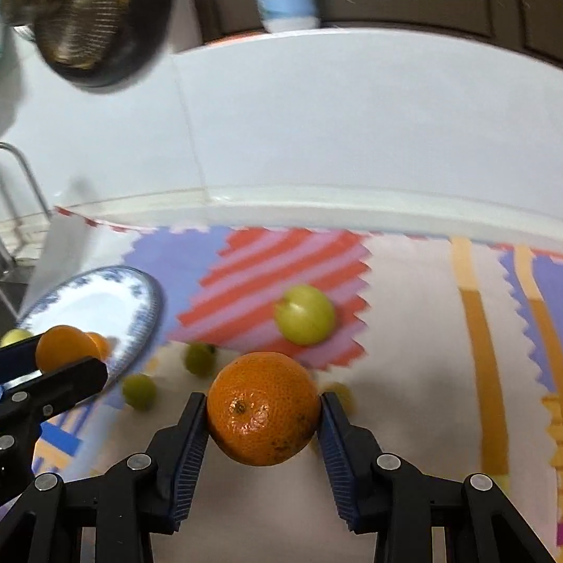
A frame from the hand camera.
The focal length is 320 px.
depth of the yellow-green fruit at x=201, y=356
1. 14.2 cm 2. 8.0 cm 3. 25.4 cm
3. 25.4 cm
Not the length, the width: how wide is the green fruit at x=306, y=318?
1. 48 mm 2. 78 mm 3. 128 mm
1. 48 mm
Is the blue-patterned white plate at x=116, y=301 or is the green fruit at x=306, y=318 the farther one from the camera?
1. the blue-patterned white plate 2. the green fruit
1. the blue-patterned white plate
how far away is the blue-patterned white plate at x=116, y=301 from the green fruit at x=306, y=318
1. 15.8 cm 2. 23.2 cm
2. 23.2 cm
